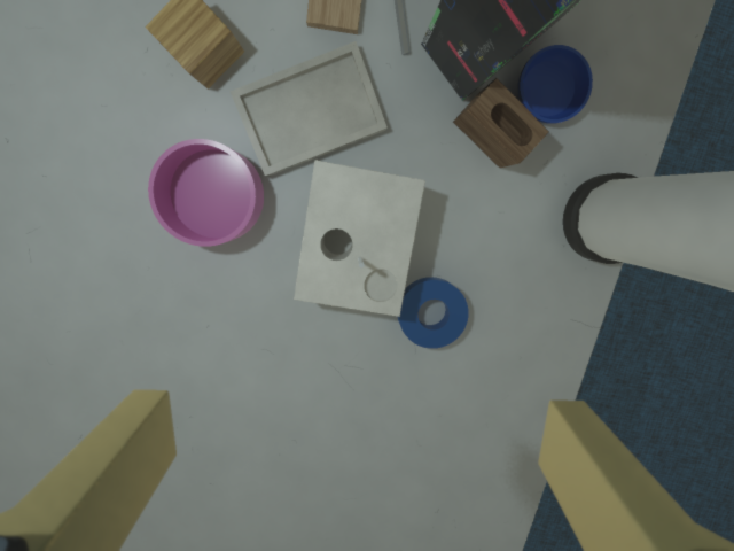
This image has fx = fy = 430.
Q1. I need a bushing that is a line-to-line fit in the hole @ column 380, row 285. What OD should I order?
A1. 30 mm.

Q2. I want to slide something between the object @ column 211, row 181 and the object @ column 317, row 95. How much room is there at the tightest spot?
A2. 7 mm.

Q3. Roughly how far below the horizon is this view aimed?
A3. 80 degrees.

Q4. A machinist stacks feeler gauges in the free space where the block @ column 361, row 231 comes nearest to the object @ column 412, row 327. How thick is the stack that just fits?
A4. 5 mm.

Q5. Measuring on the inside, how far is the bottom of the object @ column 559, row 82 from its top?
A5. 16 mm.

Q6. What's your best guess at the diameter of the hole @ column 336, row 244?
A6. 28 mm.

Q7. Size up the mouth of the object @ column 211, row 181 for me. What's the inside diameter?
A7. 86 mm.

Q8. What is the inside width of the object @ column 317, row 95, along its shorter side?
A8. 68 mm.

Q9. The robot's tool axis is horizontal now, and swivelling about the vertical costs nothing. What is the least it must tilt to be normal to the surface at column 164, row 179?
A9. 1 degree.

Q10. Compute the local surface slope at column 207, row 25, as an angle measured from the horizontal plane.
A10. 0 degrees.

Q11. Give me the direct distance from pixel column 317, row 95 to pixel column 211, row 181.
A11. 131 mm.

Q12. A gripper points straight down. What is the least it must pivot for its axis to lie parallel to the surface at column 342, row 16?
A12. 90 degrees.

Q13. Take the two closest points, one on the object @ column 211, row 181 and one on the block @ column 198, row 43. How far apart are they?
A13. 51 mm.

